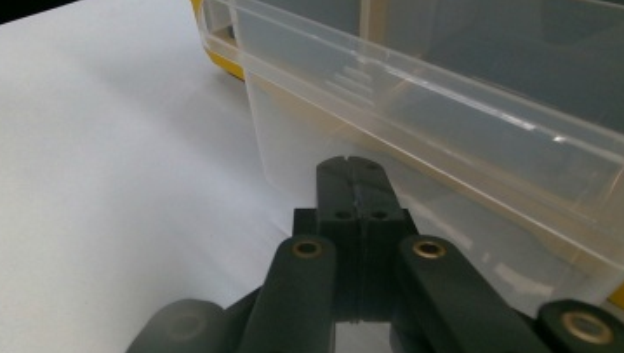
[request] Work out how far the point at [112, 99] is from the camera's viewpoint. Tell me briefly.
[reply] In camera coordinates, the point at [112, 99] has a depth of 26.2 centimetres.
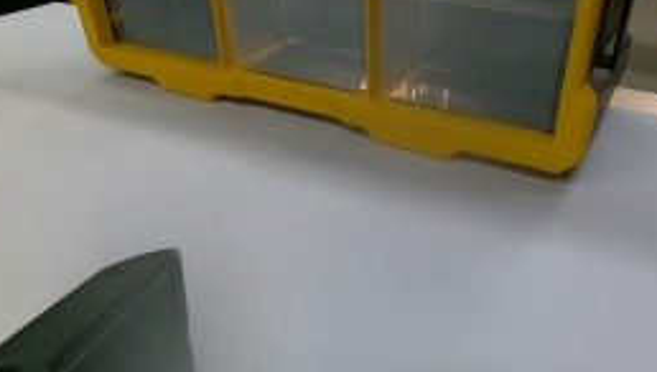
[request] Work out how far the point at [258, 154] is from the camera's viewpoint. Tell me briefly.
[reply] In camera coordinates, the point at [258, 154] has a depth of 35.8 centimetres.
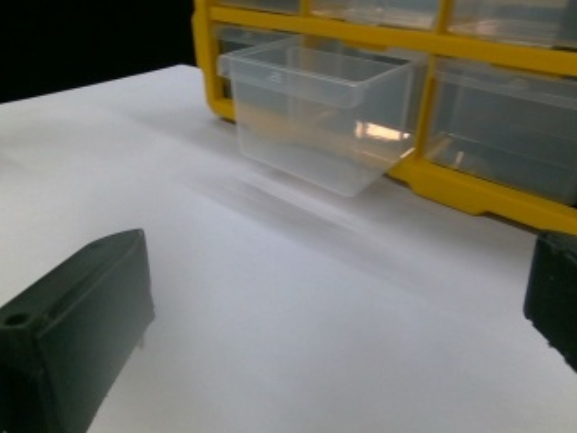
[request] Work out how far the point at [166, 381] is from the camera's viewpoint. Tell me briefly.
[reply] In camera coordinates, the point at [166, 381] has a depth of 18.4 centimetres.
